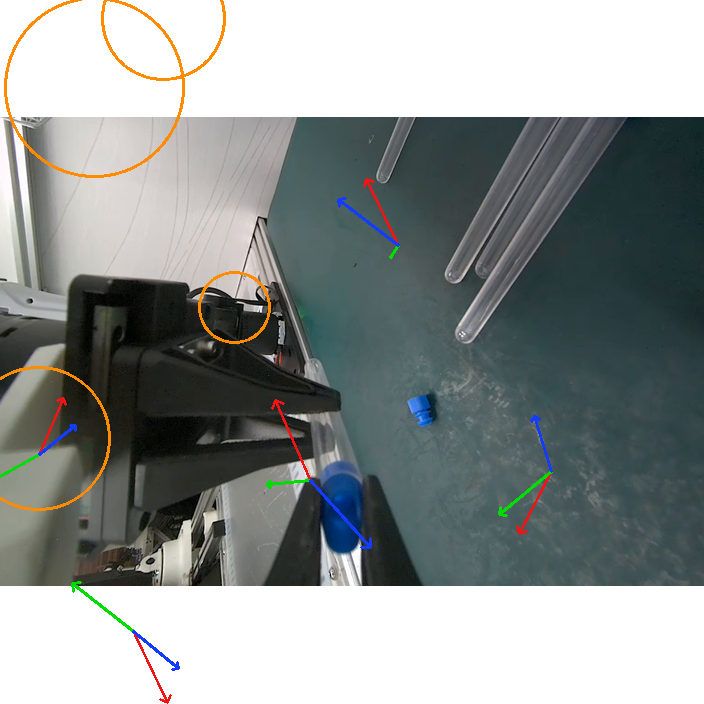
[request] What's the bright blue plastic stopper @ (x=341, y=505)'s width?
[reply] Roughly 1.1 cm
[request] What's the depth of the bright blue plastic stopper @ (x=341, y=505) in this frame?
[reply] Roughly 8.2 cm
